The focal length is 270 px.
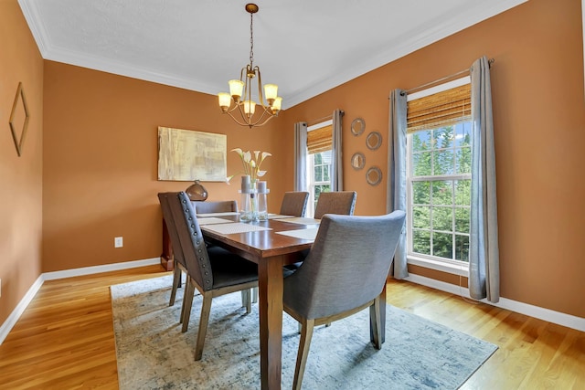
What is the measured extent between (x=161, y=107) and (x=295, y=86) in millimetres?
1887

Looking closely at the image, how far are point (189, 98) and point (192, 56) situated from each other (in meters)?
0.81

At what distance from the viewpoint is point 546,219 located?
2.01m

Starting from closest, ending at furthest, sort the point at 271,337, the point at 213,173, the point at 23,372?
the point at 271,337 < the point at 23,372 < the point at 213,173

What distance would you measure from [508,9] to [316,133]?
7.97ft

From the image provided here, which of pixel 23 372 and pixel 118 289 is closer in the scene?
pixel 23 372

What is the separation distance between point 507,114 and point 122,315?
3.39m

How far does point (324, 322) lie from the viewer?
1.29m

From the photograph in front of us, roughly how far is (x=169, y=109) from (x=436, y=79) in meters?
3.22

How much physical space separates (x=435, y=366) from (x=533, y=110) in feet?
6.43

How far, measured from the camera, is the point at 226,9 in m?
2.33

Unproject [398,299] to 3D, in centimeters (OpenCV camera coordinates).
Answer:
(94, 92, 244)

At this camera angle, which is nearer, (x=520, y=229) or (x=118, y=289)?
(x=520, y=229)

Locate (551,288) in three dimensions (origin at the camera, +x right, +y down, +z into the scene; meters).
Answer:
(1.88, 0.68, 1.99)

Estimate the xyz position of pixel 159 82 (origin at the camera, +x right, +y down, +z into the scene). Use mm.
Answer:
(-1747, -1477, 3607)

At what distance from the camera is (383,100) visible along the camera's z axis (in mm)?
3121

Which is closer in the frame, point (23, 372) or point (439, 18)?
point (23, 372)

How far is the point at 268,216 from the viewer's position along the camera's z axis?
2500mm

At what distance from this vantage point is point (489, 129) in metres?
2.16

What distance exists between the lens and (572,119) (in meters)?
1.88

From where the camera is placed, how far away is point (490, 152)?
2.16 meters

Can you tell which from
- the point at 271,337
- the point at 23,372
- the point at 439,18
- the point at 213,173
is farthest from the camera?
the point at 213,173

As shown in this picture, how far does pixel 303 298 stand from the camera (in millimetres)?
1253
